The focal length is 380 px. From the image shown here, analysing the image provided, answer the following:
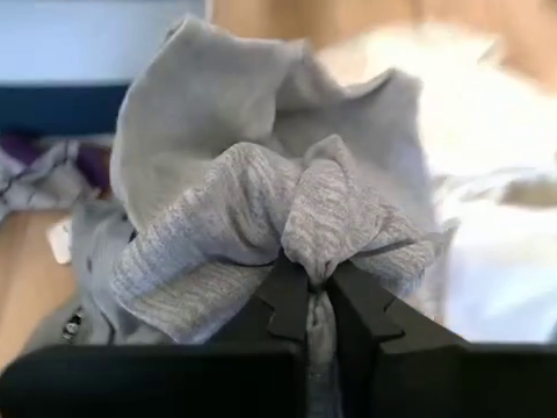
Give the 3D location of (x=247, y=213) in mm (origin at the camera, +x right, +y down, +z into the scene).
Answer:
(-8, 1, 104)

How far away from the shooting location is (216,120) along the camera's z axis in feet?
0.44

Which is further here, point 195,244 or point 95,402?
point 195,244

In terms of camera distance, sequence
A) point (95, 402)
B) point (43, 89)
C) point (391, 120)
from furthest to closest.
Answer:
point (43, 89) > point (391, 120) > point (95, 402)

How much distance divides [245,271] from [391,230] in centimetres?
4.3

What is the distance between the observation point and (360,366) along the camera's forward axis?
0.224 ft

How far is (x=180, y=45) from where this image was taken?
0.411 feet

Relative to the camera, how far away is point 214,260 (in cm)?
10.4

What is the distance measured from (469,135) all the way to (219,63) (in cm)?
21.9

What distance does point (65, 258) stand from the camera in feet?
0.94

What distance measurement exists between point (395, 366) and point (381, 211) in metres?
0.06

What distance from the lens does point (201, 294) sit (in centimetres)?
10.3

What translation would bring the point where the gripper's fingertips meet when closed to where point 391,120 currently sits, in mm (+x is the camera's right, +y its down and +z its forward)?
(32, -52, 30)

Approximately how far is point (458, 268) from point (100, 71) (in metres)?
0.27

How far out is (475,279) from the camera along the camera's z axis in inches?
9.74

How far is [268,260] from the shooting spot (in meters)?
0.10

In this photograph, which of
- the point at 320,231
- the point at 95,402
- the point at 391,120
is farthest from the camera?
the point at 391,120

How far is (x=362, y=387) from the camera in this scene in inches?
2.66

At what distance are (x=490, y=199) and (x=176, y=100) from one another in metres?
0.23

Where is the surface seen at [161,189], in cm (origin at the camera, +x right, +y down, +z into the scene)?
(-3.9, -0.6, 12.6)

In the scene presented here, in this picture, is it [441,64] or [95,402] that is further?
[441,64]

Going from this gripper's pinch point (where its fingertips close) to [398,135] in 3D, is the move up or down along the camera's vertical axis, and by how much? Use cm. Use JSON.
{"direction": "up", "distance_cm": 4.6}

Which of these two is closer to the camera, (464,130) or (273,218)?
(273,218)

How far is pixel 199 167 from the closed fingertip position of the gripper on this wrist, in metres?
0.05

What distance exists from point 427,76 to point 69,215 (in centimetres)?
31.2

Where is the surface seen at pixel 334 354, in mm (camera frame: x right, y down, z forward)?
(13, 33, 85)

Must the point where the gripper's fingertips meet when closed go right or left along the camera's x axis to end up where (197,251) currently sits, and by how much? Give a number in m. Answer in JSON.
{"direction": "left", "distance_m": 0.032}
